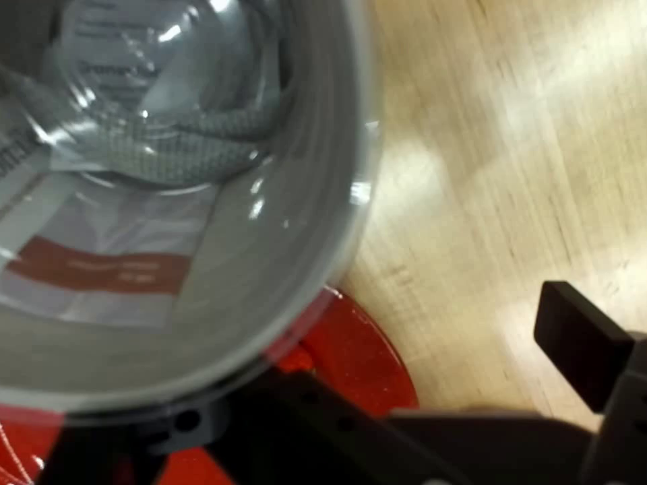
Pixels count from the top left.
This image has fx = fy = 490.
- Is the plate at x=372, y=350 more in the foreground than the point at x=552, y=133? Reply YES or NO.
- NO
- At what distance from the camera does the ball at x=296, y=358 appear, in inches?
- 9.4 inches
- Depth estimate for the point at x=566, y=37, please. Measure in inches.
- 6.7 inches
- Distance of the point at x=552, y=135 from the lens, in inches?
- 7.3 inches
